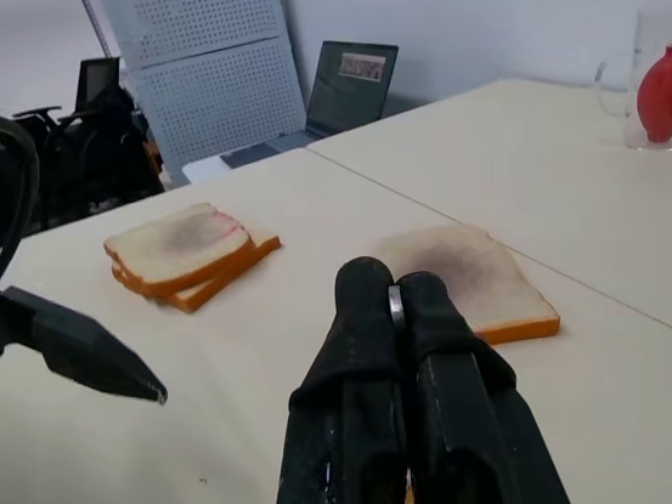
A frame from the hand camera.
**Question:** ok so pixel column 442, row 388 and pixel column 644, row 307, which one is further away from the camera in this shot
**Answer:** pixel column 644, row 307

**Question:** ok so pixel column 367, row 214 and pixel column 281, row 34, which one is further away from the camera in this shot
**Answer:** pixel column 281, row 34

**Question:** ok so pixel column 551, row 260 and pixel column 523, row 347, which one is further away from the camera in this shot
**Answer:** pixel column 551, row 260

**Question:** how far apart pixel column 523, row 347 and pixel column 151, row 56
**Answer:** ~137 centimeters

